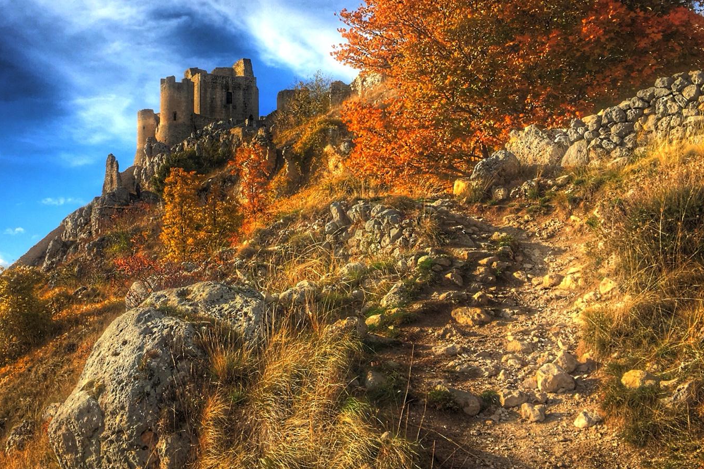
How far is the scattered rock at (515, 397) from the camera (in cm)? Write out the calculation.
Opposite edges: (499, 398), (528, 398)
Physical span: about 26.5 cm
Span in the image = 528 - 499 = 29 px
Focal length: about 560 px
Depth = focal length * physical span / span in the image = 560 * 26.5 / 29 = 511.7 cm
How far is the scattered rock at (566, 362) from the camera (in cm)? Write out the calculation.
Opposite edges: (557, 355), (577, 369)
Physical span: about 22.8 cm
Span in the image = sqrt((577 - 557)^2 + (369 - 355)^2) = 24 px
Depth = focal length * physical span / span in the image = 560 * 22.8 / 24 = 532.0 cm
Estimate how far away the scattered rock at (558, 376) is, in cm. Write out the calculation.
Opposite edges: (536, 381), (575, 381)
Physical span: about 35.8 cm
Span in the image = 575 - 536 = 39 px
Depth = focal length * physical span / span in the image = 560 * 35.8 / 39 = 514.1 cm
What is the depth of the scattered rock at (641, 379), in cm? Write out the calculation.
Opposite edges: (620, 380), (657, 380)
Physical span: about 31.8 cm
Span in the image = 657 - 620 = 37 px
Depth = focal length * physical span / span in the image = 560 * 31.8 / 37 = 481.3 cm
